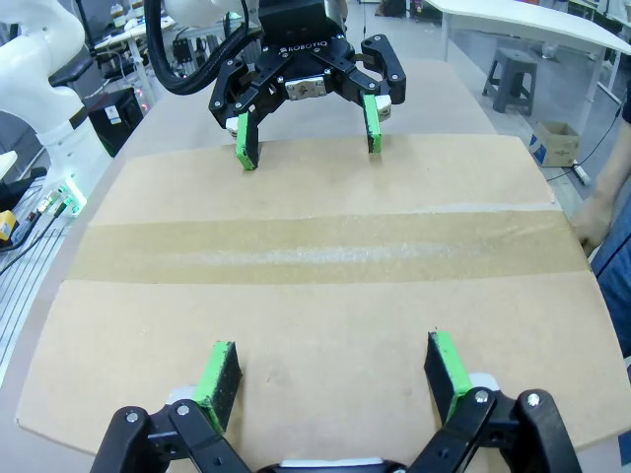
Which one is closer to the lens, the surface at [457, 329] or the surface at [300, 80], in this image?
It's the surface at [457, 329].
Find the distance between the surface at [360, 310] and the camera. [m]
That's 0.158 m.
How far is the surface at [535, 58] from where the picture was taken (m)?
Approximately 2.733 m.
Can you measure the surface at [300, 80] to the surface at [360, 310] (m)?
It's about 0.194 m.
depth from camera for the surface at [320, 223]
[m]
That's 0.215 m.
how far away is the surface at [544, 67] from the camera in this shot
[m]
Roughly 2.583 m from the viewpoint.
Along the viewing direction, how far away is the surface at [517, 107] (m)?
It's roughly 2.043 m from the lens.
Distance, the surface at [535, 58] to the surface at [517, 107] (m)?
Close to 1.403 m.
